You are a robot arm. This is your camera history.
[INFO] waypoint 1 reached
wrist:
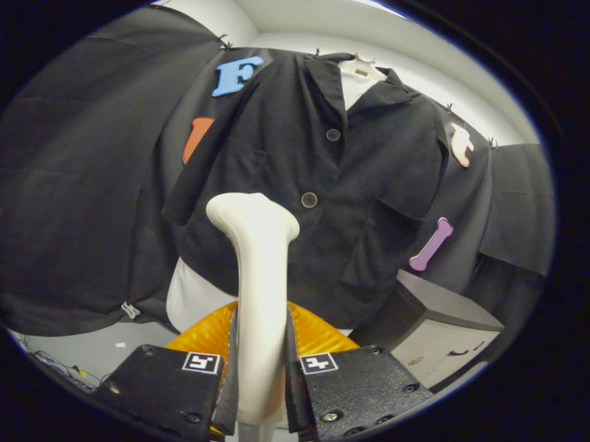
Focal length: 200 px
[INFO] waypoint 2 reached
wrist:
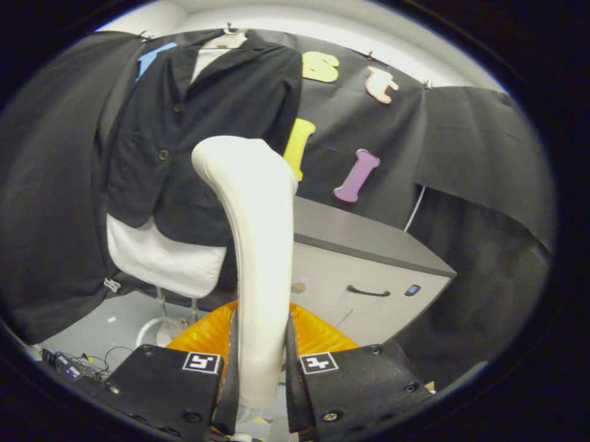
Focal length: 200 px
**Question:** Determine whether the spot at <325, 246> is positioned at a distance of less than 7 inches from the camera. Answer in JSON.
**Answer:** {"estimate": false}

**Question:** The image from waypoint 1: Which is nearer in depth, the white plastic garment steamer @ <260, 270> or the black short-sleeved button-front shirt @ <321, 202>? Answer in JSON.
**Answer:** {"estimate": "white plastic garment steamer"}

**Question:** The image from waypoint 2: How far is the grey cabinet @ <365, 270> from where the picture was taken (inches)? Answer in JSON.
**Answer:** {"estimate_in": 14.8}

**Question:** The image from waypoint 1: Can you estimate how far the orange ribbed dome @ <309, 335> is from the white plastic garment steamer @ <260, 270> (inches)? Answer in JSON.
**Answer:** {"estimate_in": 2.3}

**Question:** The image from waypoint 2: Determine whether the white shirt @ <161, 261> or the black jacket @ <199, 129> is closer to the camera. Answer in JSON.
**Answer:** {"estimate": "black jacket"}

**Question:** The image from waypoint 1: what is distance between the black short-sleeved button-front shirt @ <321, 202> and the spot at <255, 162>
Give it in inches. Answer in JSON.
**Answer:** {"estimate_in": 4.6}

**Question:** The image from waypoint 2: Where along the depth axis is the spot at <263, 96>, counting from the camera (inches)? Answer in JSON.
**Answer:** {"estimate_in": 13.5}

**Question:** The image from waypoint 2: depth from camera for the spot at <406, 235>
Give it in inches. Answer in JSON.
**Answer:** {"estimate_in": 25.2}

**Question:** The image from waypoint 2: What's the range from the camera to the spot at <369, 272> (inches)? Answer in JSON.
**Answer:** {"estimate_in": 14.8}

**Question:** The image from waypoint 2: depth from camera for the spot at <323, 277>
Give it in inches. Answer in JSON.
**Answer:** {"estimate_in": 14.9}

